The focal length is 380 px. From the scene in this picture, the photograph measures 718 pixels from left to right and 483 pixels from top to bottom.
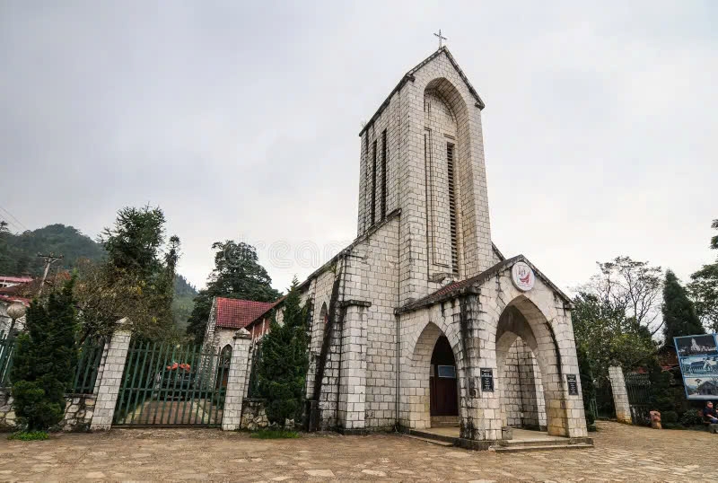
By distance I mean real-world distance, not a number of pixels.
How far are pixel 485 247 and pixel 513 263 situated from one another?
3725 millimetres

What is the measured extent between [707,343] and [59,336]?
2361 cm

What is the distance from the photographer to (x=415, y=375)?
37.8 feet

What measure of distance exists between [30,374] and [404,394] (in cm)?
937

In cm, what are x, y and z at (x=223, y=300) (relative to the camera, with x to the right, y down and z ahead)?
(-1102, 476, 3062)

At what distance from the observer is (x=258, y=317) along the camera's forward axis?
24906 mm

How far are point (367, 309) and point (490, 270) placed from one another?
12.9 ft

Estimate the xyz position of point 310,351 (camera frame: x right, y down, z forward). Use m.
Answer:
(-1.67, 3.74, 12.87)

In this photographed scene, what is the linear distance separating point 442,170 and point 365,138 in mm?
5044

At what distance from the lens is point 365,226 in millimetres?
16891

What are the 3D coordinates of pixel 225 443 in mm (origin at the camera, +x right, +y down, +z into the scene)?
(-3030, 4601, 8594)

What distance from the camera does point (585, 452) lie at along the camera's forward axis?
29.2 ft

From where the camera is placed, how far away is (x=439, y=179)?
1498cm

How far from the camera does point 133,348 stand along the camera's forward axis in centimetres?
1061

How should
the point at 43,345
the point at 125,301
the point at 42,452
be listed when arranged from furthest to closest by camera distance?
the point at 125,301
the point at 43,345
the point at 42,452

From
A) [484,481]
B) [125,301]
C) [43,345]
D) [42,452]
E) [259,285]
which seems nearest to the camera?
[484,481]

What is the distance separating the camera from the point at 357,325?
11523 mm

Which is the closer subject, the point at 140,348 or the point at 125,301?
the point at 140,348

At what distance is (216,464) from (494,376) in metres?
6.30

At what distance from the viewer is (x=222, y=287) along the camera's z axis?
128 ft

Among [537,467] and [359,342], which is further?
[359,342]

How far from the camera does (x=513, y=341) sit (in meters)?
12.9
